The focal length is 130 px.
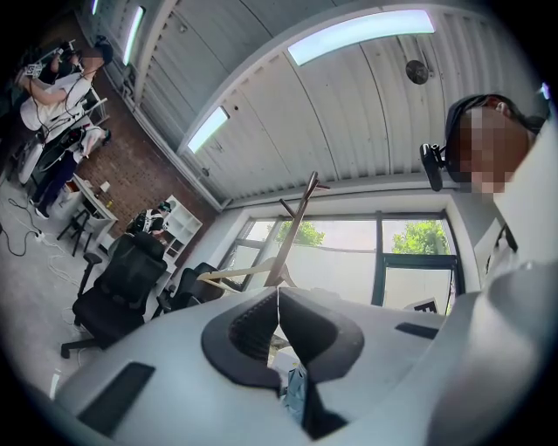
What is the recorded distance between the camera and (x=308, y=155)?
70.20 inches

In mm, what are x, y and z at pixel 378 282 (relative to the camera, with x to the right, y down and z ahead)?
(1029, 613, 1111)

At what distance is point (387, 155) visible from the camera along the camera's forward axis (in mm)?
1288

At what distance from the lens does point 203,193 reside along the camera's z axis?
3.16 metres

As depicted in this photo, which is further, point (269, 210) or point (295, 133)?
point (269, 210)

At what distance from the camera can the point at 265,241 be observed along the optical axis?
238.1 centimetres

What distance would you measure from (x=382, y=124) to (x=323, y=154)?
84.7 cm

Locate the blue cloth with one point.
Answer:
[296,394]

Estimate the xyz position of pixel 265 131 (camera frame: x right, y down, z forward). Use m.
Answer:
(-0.191, -1.347, 1.711)

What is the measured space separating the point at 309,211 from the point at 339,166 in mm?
891

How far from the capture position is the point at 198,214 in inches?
128.38

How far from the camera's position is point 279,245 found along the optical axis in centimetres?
229.8

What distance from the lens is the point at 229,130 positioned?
6.170 ft

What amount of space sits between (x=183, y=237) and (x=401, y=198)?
163.29 inches

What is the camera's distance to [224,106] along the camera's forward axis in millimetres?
1548

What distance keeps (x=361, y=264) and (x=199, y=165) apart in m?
3.93

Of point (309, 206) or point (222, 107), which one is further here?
point (309, 206)

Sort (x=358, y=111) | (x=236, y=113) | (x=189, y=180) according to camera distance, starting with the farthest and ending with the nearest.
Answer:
(x=189, y=180) > (x=236, y=113) > (x=358, y=111)
